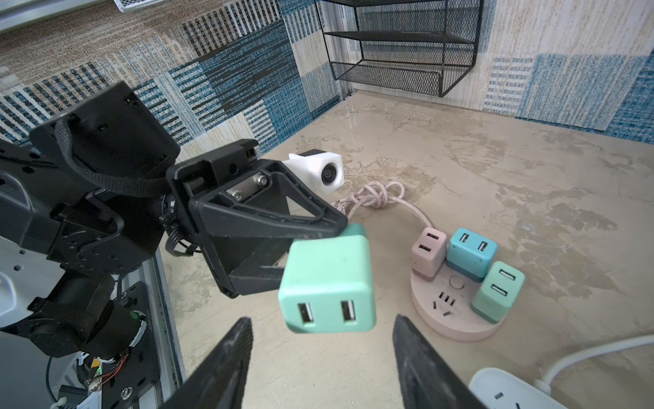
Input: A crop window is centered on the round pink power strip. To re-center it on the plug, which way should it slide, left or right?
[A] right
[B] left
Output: B
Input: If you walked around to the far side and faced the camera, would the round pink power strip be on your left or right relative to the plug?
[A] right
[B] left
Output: B
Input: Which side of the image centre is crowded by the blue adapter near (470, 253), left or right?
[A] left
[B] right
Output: B
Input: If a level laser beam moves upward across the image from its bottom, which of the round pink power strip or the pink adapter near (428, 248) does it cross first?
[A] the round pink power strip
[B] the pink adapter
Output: A
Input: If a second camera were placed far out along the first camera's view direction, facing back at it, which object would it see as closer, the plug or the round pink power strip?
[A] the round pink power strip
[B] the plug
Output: A
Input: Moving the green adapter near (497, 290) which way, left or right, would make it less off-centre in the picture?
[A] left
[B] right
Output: A
